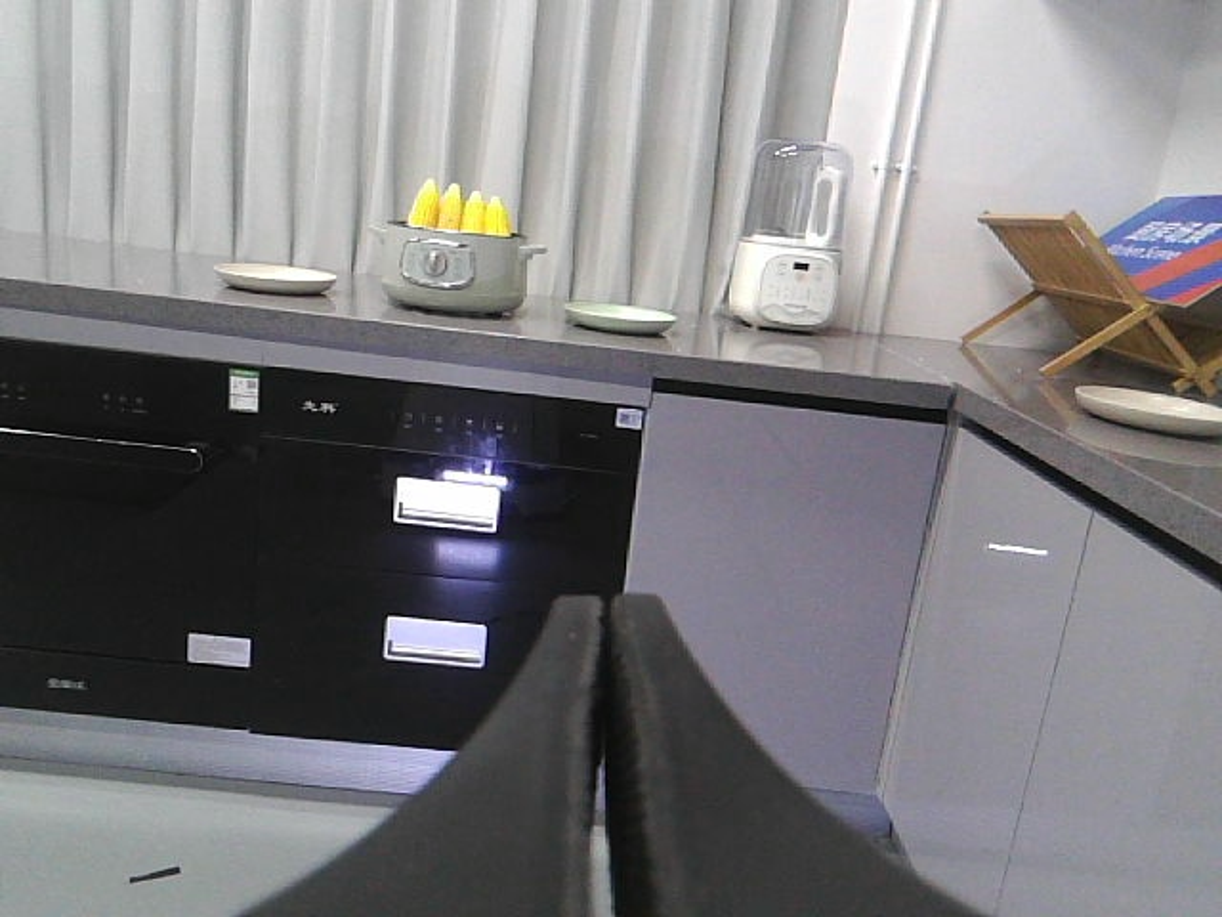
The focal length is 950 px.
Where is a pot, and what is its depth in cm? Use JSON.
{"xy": [434, 268], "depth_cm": 149.9}
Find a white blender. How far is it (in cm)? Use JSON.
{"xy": [787, 258], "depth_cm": 181.8}
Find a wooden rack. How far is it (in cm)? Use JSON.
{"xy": [1072, 268], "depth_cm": 170.0}
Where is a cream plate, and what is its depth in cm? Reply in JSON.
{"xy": [264, 277], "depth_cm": 154.8}
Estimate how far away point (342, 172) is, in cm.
198.7
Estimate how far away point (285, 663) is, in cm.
157.0
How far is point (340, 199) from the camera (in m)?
1.997
